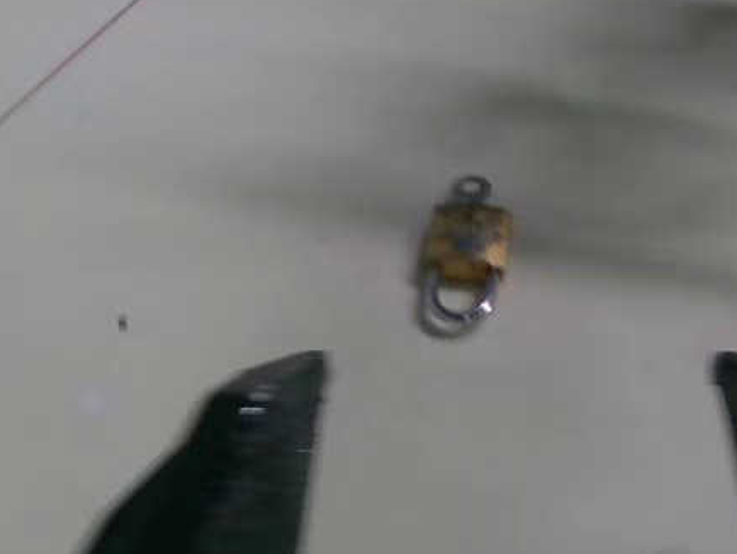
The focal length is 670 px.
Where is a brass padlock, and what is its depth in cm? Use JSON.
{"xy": [467, 235], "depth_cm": 18.9}
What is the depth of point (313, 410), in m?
0.10
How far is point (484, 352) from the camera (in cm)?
17.4
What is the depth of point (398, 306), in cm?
18.4
